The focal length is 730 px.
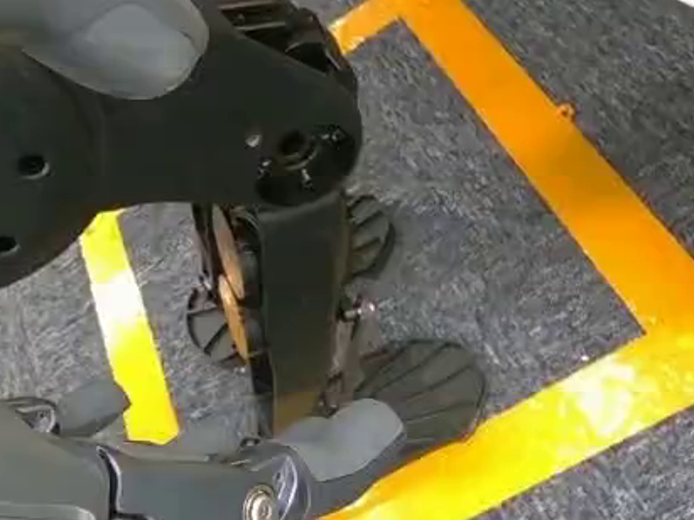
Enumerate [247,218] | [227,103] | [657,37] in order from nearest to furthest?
[227,103], [247,218], [657,37]

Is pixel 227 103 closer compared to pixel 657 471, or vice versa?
pixel 227 103

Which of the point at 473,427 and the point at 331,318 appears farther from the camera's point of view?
the point at 473,427

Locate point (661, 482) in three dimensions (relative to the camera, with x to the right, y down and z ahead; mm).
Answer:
(233, 168, 615)

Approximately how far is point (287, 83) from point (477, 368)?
0.453m

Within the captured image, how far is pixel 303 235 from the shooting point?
1.296 ft

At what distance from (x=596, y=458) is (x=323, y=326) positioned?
28.9 cm

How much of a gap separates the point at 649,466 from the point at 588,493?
0.050 metres

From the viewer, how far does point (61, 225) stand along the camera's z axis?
0.235 meters

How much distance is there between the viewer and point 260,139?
0.320 m

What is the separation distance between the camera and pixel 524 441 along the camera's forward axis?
66.2 cm

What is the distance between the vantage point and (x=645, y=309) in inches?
26.62

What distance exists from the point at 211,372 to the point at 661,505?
0.438 meters

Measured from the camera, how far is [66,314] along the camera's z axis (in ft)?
3.065

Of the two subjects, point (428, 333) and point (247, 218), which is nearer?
point (247, 218)

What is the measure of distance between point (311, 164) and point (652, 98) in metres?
0.518

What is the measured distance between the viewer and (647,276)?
2.260 feet

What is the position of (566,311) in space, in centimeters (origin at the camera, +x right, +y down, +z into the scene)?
(18.9, 4.5, 70.0)

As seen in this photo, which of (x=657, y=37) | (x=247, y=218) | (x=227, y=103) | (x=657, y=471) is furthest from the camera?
(x=657, y=37)

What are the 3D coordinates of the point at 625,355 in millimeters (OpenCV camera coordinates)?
(226, 79, 665)

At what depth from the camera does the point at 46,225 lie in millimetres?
231

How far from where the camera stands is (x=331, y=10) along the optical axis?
1006 mm

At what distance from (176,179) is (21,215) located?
0.308 feet
